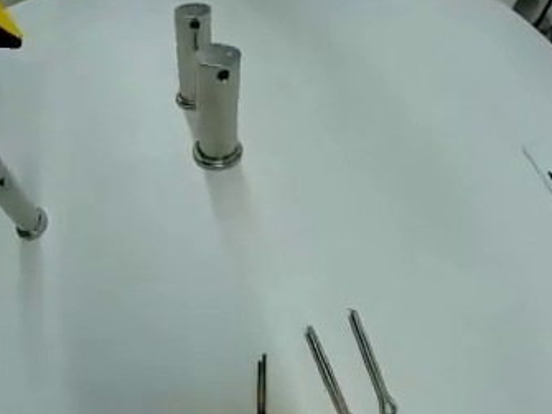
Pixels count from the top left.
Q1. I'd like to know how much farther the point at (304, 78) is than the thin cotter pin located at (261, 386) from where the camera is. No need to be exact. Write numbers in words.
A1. twelve centimetres

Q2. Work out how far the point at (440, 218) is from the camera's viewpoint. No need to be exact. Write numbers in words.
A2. nineteen centimetres

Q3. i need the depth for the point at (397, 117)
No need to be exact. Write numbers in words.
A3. twenty-four centimetres

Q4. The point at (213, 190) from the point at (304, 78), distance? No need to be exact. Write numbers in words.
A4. twelve centimetres

